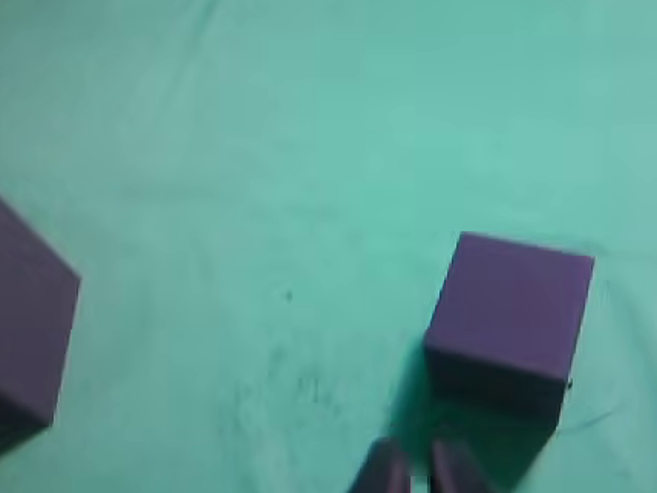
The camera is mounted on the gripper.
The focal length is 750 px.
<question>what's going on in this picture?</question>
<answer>a wrist camera looks down at a green surface with two dark purple blocks on it, one cut off at the left edge, and the blurry tips of a gripper at the bottom.</answer>
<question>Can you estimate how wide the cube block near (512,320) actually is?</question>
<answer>54 mm</answer>
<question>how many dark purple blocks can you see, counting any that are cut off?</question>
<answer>there are two.</answer>
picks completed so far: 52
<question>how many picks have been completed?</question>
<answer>52 picks have been completed so far.</answer>
